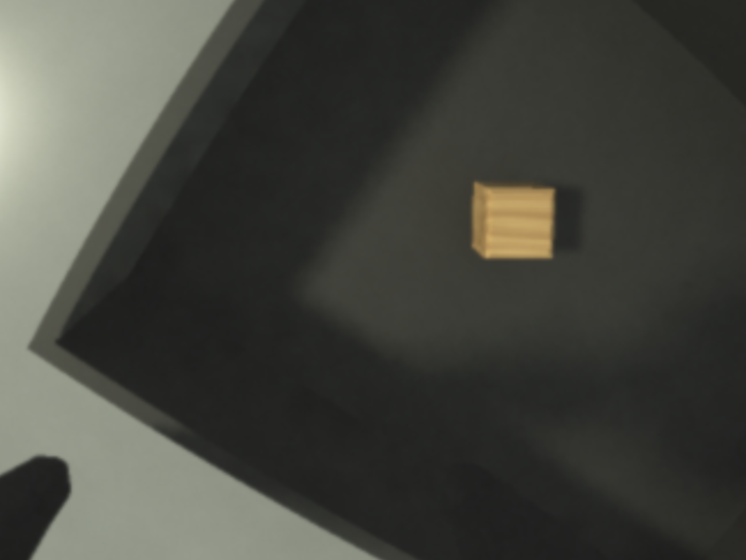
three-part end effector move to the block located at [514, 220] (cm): right 6.7, up 4.4 and forward 6.3
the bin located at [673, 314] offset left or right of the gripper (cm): right 13.1
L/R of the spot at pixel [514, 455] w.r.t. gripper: right
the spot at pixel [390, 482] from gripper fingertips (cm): 6.8
